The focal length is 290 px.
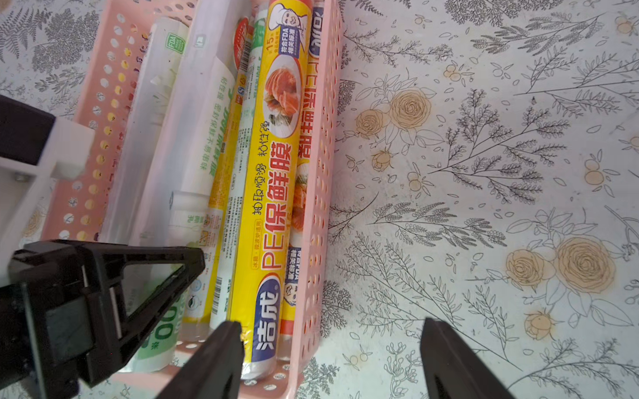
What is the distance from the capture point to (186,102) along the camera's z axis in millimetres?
250

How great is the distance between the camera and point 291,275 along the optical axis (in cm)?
24.6

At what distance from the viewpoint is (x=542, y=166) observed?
242 mm

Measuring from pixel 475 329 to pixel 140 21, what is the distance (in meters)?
0.454

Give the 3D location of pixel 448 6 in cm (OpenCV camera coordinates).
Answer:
(13.5, -18.8, 28.7)

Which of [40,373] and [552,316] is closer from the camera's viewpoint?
[40,373]

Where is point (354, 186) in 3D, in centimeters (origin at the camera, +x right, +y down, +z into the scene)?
(3.5, -1.3, 28.3)

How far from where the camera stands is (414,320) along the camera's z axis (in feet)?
0.821

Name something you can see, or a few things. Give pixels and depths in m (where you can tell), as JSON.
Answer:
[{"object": "white-silver rolls", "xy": [197, 99], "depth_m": 0.250}, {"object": "basket", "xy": [324, 171]}, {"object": "yellow rolls", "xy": [274, 171], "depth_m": 0.235}, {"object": "counter", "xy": [551, 145], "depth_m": 0.242}]

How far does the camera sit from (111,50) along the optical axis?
0.318 meters

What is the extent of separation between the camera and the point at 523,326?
0.229 metres

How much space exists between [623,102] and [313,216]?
0.276 m

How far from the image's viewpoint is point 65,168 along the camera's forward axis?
18.6cm

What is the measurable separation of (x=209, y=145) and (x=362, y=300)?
182 millimetres

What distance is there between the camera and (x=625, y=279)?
21.6cm

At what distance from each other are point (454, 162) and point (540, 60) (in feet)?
0.395

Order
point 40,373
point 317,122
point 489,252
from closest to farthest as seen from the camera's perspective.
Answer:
point 40,373
point 317,122
point 489,252
